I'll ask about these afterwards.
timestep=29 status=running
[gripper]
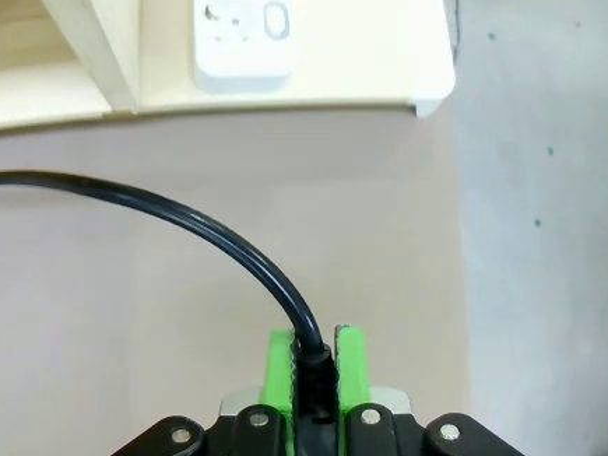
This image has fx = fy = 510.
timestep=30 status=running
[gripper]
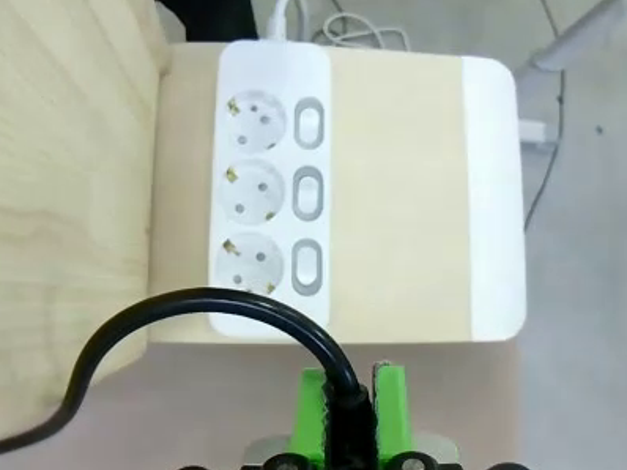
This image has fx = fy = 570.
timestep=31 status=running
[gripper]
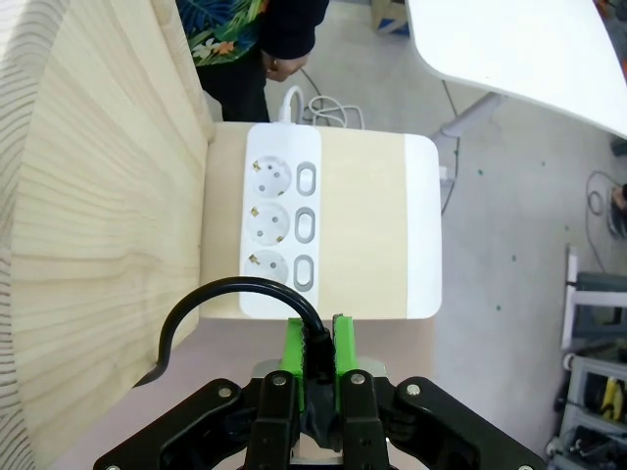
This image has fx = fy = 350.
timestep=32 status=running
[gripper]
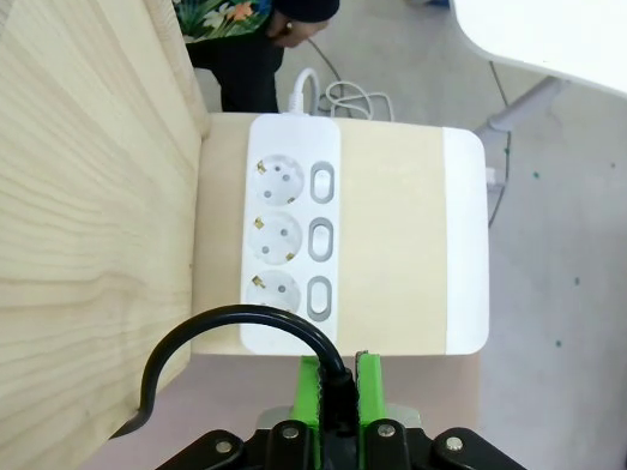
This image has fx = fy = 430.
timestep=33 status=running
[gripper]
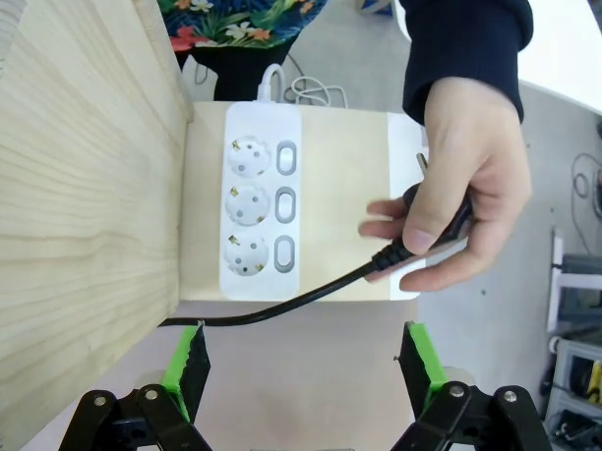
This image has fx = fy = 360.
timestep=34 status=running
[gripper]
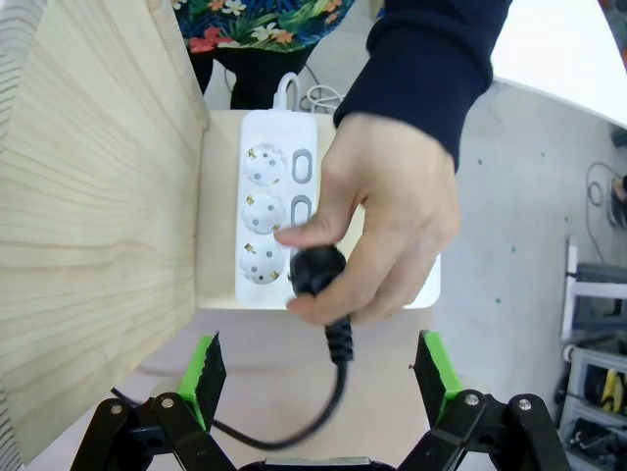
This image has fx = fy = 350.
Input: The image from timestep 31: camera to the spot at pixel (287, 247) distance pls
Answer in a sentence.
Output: It's roughly 0.31 m from the lens.
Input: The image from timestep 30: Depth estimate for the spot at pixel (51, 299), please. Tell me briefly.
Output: 0.18 m.
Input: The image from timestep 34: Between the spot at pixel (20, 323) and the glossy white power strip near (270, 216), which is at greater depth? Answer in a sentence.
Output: I think the glossy white power strip near (270, 216).
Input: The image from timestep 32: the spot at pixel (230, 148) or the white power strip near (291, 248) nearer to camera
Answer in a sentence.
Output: The white power strip near (291, 248) is nearer.
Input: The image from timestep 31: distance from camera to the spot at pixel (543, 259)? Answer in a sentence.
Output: Its depth is about 1.47 m.
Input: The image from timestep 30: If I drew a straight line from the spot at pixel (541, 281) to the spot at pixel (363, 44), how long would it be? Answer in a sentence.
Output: It comes to 0.75 m.
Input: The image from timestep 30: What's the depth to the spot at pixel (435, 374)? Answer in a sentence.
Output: It's 0.41 m away.
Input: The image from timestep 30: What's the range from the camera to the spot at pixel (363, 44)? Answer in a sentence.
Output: That's 1.38 m.
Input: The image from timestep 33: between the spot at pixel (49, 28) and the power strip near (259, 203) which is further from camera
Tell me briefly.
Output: the power strip near (259, 203)
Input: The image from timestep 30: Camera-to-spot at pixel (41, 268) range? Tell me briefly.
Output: Estimated at 0.17 m.
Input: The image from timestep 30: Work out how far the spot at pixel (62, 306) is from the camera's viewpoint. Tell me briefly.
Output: Around 0.19 m.
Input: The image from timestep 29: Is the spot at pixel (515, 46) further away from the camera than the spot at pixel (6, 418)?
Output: yes
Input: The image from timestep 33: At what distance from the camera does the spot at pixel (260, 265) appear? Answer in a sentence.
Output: I'd estimate 0.30 m.
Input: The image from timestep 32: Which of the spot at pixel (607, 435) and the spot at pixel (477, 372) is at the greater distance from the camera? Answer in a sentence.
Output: The spot at pixel (607, 435) is the more distant one.
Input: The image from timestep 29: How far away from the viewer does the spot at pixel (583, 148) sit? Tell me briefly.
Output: Depth: 1.56 m.
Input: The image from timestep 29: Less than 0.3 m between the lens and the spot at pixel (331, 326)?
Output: no
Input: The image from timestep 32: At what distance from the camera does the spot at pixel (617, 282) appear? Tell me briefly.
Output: Estimated at 1.42 m.
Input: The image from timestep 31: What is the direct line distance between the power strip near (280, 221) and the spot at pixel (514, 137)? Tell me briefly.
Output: Close to 1.65 m.
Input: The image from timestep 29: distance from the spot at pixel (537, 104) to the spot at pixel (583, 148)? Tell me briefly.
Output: Roughly 0.24 m in a straight line.
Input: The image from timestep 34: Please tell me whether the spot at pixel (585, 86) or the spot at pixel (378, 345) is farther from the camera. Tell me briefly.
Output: Probably the spot at pixel (585, 86).
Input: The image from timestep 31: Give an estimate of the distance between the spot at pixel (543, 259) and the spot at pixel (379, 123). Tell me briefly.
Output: Around 1.01 m, point to point.
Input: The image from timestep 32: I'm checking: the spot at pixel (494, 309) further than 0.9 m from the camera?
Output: yes
